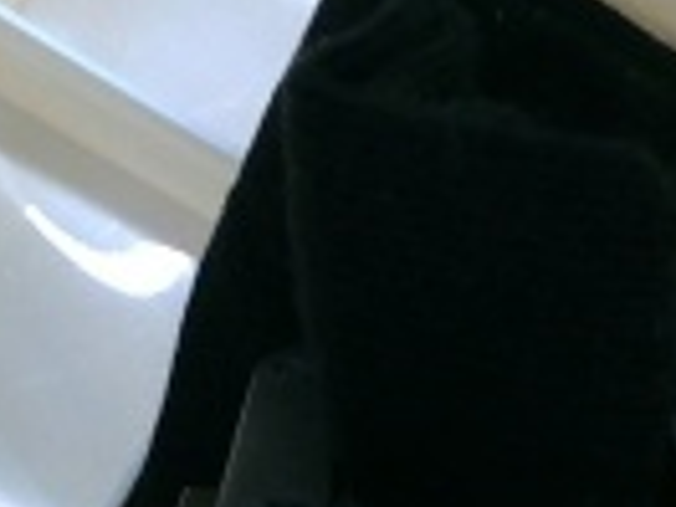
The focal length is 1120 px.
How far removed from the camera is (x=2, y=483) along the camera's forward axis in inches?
6.34

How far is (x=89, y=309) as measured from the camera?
166 millimetres

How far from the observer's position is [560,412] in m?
0.078

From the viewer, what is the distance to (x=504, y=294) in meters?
0.077

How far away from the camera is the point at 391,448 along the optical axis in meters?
0.079

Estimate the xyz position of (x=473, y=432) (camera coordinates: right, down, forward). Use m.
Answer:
(0.010, 0.013, 0.078)

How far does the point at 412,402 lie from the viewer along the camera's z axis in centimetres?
7.9

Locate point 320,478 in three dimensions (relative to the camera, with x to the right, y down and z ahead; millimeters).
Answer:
(-1, 16, 76)

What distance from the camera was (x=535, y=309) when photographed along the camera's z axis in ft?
0.254

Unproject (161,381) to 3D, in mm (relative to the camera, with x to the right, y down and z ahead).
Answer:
(-26, 19, 164)

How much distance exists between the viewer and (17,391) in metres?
0.164

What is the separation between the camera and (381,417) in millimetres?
79
